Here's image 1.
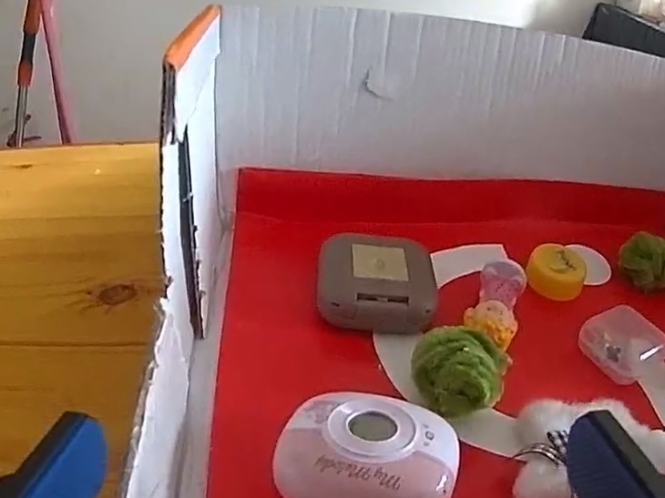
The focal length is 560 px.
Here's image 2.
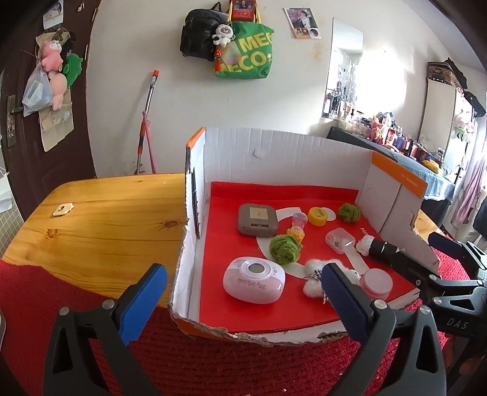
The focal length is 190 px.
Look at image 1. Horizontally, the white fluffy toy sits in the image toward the right.
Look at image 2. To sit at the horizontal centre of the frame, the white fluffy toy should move left.
